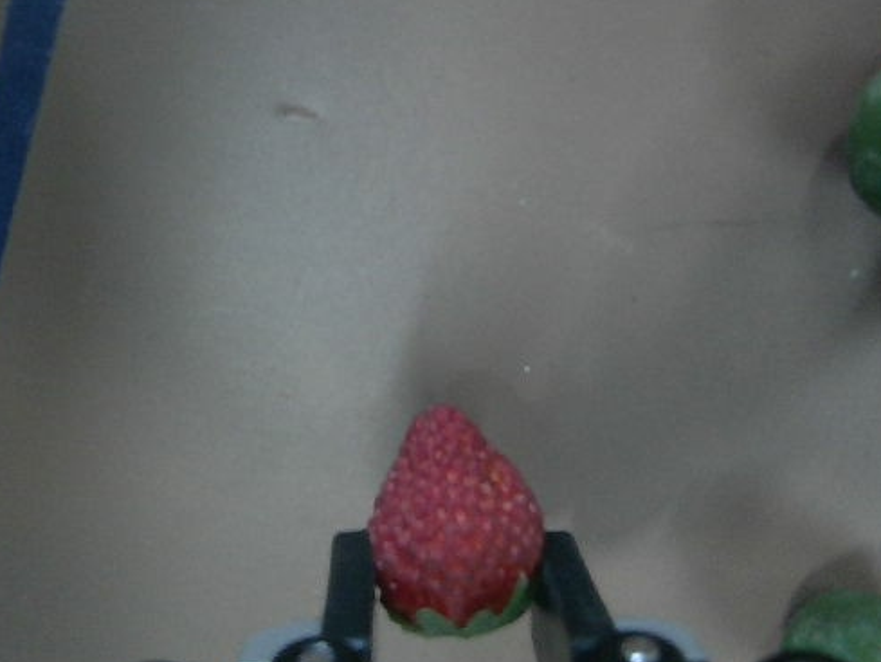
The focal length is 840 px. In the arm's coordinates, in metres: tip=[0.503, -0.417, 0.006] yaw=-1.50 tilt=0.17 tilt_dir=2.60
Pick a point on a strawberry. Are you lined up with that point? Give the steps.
Strawberry: pixel (456, 520)
Going straight down, the gripper lands at: (455, 553)
Error right in the picture ~ 0.001 m
Error up in the picture ~ 0.024 m
Picture right, in the arm's axes = (cos(yaw), sin(yaw)) = (cos(-1.50), sin(-1.50)) = (0.071, -0.997)
Picture up, in the arm's axes = (-sin(yaw), cos(yaw)) = (0.997, 0.071)
Move = error right * picture right + error up * picture up = 0.001 * (0.071, -0.997) + 0.024 * (0.997, 0.071) = (0.024, 0.001) m
Target = tip + move = (0.503, -0.417) + (0.024, 0.001) = (0.527, -0.416) m
Length of the move = sqrt(0.024**2 + 0.001**2) = 0.024 m
Lined up (within 0.02 m)? 0.024 >= 0.02, so no
